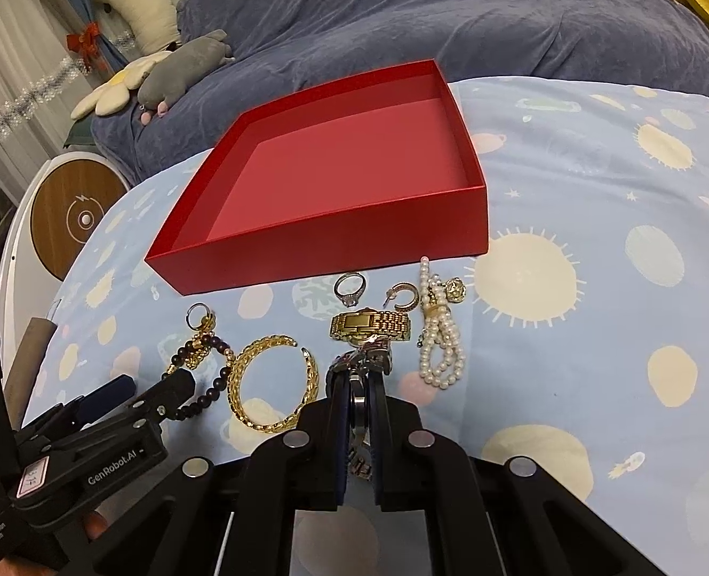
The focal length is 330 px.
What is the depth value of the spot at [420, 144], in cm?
26.9
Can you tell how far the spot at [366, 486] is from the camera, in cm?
13.0
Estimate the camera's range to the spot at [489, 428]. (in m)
0.128
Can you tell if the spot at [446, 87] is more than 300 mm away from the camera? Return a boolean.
false
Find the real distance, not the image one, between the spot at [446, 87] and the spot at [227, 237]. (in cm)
20.7
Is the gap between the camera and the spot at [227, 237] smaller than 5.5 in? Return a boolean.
false
